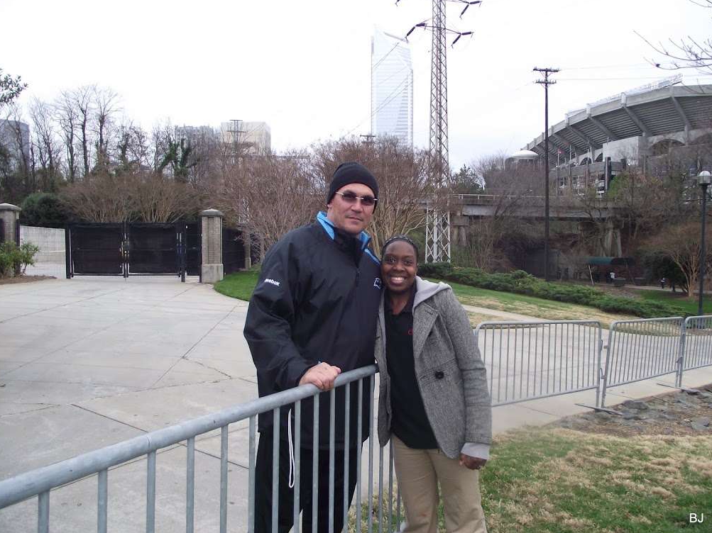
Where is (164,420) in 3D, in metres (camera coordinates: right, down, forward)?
(-1.74, 1.40, 5.28)

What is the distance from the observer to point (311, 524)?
2651mm

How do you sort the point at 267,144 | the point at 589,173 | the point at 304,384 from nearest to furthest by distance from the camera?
1. the point at 304,384
2. the point at 267,144
3. the point at 589,173

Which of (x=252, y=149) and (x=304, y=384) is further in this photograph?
(x=252, y=149)

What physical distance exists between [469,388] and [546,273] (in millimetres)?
32996

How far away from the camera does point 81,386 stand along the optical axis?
243 inches

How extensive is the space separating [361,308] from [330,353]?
239 millimetres

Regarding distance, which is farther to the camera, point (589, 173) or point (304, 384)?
point (589, 173)

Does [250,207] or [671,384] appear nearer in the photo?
[671,384]

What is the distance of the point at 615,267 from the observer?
42739 millimetres

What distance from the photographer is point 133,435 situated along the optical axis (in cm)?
479

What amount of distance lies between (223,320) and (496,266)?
31.8 m

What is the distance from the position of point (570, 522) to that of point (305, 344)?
2.29 m

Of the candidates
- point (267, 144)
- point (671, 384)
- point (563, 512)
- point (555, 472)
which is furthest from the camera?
point (267, 144)

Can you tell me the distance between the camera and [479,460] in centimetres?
259

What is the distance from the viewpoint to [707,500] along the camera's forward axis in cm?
407

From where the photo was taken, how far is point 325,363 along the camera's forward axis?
2.46m

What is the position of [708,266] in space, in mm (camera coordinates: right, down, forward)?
(17918, 18, 29552)

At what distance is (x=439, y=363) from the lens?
2634 mm

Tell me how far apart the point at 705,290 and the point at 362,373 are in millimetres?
33210

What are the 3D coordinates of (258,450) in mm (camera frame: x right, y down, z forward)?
(-431, 817, 2575)

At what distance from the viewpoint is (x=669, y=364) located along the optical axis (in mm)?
9183

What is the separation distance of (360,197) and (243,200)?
2226cm
